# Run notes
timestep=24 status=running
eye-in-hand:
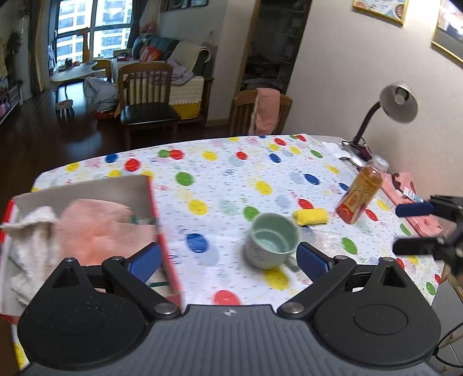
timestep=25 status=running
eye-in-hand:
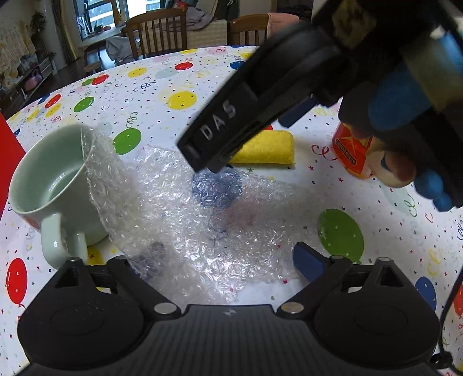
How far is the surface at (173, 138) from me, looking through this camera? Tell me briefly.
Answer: I'd estimate 22.8 cm.
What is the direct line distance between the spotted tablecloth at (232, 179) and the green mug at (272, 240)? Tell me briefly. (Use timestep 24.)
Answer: approx 20.2 cm
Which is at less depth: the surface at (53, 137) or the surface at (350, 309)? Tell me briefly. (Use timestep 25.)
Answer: The closer one is the surface at (350, 309).
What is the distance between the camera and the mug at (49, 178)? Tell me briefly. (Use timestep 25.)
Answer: Around 14.1 cm.
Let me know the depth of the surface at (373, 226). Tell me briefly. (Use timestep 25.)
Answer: The camera is 16.5 cm from the surface at (373, 226).
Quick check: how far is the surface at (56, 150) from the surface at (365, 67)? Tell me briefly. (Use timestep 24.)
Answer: Looks like 250.0 cm.
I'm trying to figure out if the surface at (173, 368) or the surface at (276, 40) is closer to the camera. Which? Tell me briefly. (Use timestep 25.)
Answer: The surface at (173, 368) is closest.
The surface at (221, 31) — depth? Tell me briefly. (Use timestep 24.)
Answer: It's roughly 161.7 cm from the lens.
